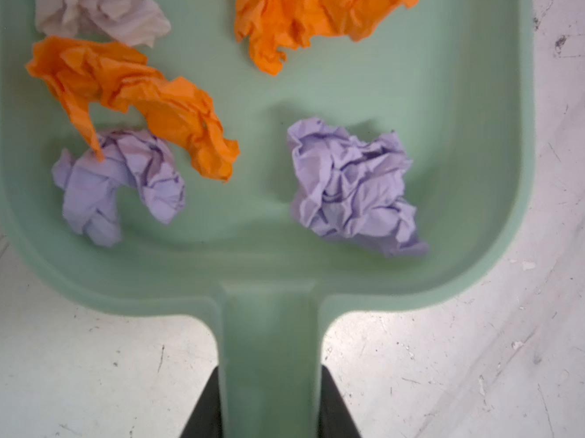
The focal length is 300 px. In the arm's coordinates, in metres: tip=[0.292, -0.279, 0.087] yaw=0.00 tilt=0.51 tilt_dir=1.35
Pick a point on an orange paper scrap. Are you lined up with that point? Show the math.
Orange paper scrap: pixel (87, 71)
Spot straight below the gripper: (269, 387)
Error right in the image: about -0.050 m
Error up in the image: about 0.086 m
Image right, in the arm's axes = (cos(yaw), sin(yaw)) = (cos(0.00), sin(0.00)) = (1.000, 0.000)
Image up, in the arm's axes = (-sin(yaw), cos(yaw)) = (0.000, 1.000)
Move = error right * image right + error up * image up = -0.050 * (1.000, 0.000) + 0.086 * (0.000, 1.000) = (-0.050, 0.086) m
New position = tip + move = (0.292, -0.279) + (-0.050, 0.086) = (0.242, -0.193) m
Length of the move = sqrt((-0.050)^2 + 0.086^2) = 0.099 m
Lined up (within 0.02 m)? 0.099 >= 0.02, so no
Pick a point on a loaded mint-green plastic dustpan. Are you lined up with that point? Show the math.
Loaded mint-green plastic dustpan: pixel (436, 81)
Spot straight below the gripper: (269, 387)
Error right in the image: about 0.054 m
Error up in the image: about 0.091 m
Image right, in the arm's axes = (cos(yaw), sin(yaw)) = (cos(0.00), sin(0.00)) = (1.000, 0.000)
Image up, in the arm's axes = (-sin(yaw), cos(yaw)) = (0.000, 1.000)
Move = error right * image right + error up * image up = 0.054 * (1.000, 0.000) + 0.091 * (0.000, 1.000) = (0.054, 0.091) m
New position = tip + move = (0.292, -0.279) + (0.054, 0.091) = (0.346, -0.188) m
Length of the move = sqrt(0.054^2 + 0.091^2) = 0.106 m
Lined up (within 0.02 m)? 0.106 >= 0.02, so no
